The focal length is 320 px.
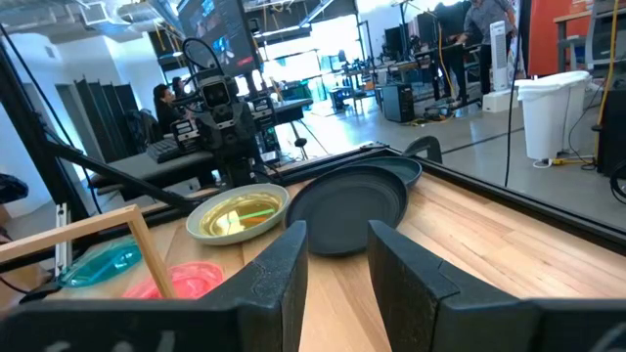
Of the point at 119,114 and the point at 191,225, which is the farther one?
the point at 119,114

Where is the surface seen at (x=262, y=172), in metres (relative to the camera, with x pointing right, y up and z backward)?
(-0.114, 0.012, -0.766)

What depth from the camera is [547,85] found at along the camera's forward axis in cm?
234.1

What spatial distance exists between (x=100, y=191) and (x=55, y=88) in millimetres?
4683

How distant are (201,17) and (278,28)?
405.7cm

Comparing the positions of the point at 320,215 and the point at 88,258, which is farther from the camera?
the point at 88,258

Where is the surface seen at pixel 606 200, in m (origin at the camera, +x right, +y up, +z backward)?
(1.746, -0.138, -1.840)

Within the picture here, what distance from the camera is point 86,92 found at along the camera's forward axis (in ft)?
13.804

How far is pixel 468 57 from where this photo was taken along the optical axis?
4473 millimetres

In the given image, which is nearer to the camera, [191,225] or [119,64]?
[191,225]

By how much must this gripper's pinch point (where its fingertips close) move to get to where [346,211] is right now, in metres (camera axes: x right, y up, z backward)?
(0.048, -0.036, -0.399)

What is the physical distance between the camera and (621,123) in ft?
5.953

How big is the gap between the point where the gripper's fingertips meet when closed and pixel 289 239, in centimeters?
2.7

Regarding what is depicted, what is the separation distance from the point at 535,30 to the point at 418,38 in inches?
55.01

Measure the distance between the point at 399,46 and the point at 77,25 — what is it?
460.4cm

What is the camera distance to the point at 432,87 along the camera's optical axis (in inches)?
191.94

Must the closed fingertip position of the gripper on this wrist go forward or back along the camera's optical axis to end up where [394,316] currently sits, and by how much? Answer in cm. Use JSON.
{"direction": "back", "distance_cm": 2.9}

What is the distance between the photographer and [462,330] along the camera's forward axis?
52mm

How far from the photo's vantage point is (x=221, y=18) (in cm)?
110.4

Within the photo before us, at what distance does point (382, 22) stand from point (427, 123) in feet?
5.844

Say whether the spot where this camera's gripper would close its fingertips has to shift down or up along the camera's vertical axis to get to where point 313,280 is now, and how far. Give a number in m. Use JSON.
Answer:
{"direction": "down", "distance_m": 0.111}

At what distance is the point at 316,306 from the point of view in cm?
35.5

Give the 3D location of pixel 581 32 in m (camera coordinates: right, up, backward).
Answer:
(2.950, 1.572, -3.401)

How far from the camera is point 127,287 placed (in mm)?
485

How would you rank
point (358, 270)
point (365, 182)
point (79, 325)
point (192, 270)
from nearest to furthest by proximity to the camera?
1. point (79, 325)
2. point (358, 270)
3. point (192, 270)
4. point (365, 182)

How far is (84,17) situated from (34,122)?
16.290 feet

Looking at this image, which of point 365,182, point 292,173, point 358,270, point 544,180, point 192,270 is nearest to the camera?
point 358,270
